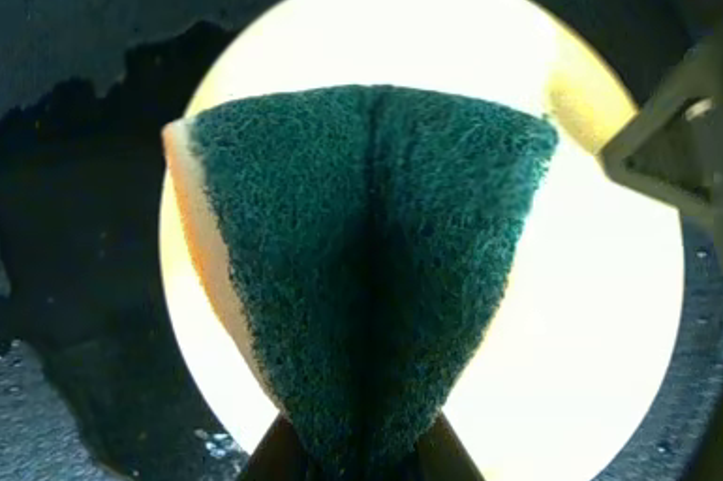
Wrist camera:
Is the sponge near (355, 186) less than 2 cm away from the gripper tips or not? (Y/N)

N.

